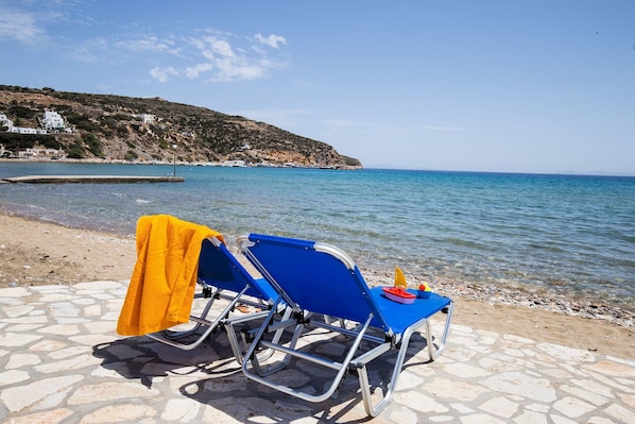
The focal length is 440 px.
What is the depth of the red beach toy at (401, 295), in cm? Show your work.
Opposite edges: (382, 289), (415, 299)
Physical size: about 30.9 cm
Size in pixels = sqrt((415 - 382)^2 + (299 - 289)^2) = 34 px
Depth = focal length * physical size / size in pixels = 440 * 30.9 / 34 = 399.9 cm
